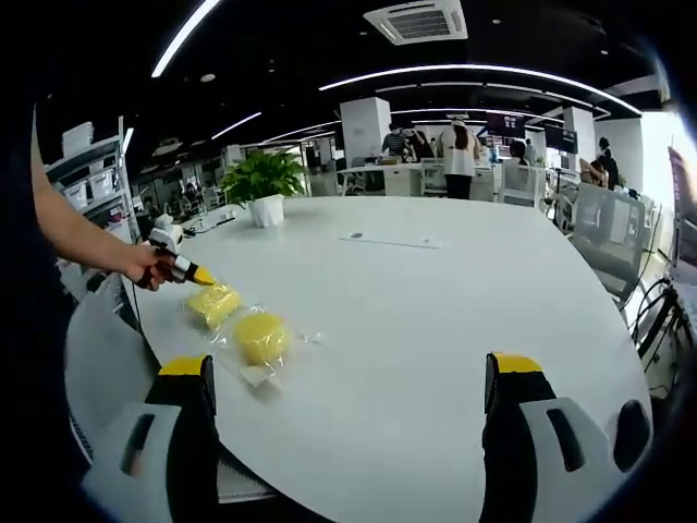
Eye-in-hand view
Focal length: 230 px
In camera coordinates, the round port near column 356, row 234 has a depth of 2.3 feet.
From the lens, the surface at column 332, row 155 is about 20.0 feet away.
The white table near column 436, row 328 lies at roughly 1.0 feet from the camera.
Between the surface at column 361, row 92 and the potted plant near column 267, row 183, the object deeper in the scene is the surface at column 361, row 92.
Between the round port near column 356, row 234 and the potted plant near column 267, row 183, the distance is 1.4 feet.
